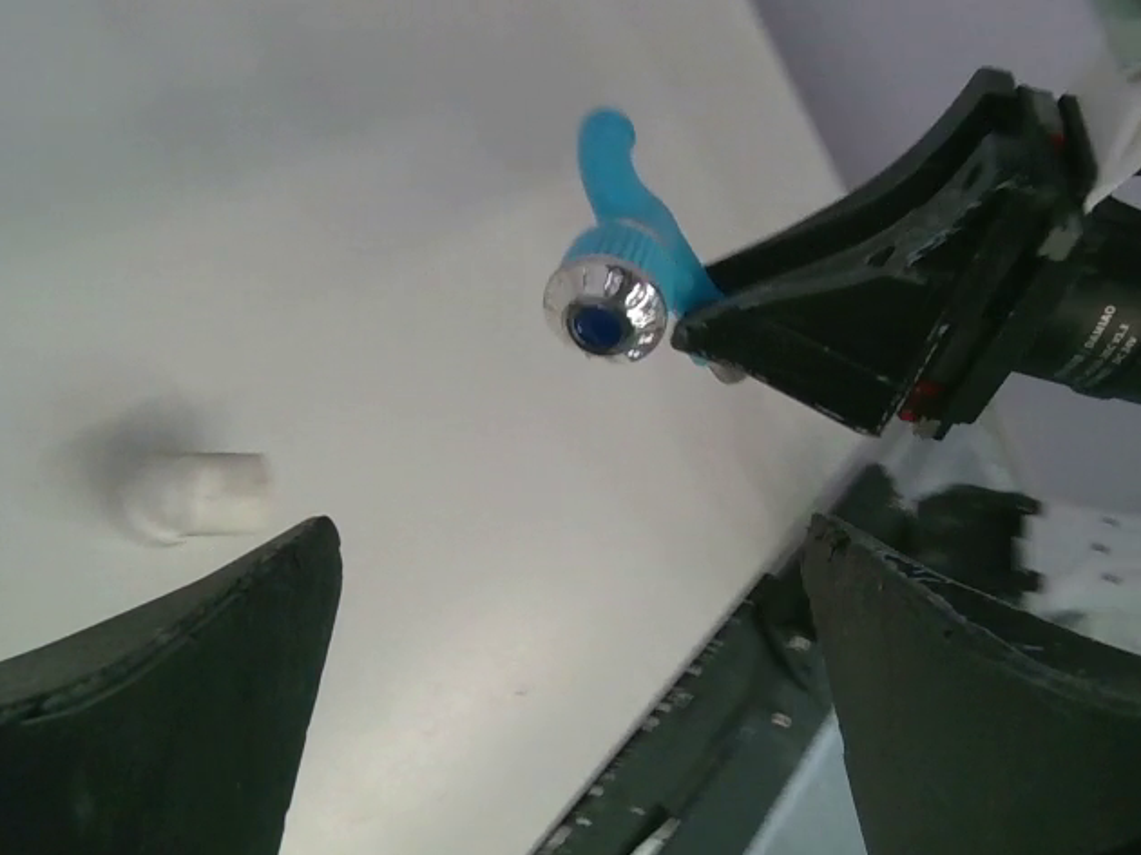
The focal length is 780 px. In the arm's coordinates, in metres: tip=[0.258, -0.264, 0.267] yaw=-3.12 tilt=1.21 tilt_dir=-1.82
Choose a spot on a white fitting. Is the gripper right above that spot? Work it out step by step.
White fitting: pixel (200, 493)
Where the gripper would land: (246, 587)
Gap right in the image ≈ -0.033 m
Gap up in the image ≈ 0.033 m
Image right, in the arm's axes = (cos(yaw), sin(yaw)) = (cos(-3.12), sin(-3.12)) = (-1.000, -0.022)
Image up, in the arm's axes = (-sin(yaw), cos(yaw)) = (0.022, -1.000)
Move = gap right · image right + gap up · image up = -0.033 · (-1.000, -0.022) + 0.033 · (0.022, -1.000) = (0.034, -0.032) m
Goal = tip + move = (0.258, -0.264) + (0.034, -0.032) = (0.292, -0.296) m
Distance to move = √(0.034² + (-0.032)²) = 0.047 m
Lined up (within 0.02 m)? 0.047 ≥ 0.02, so no
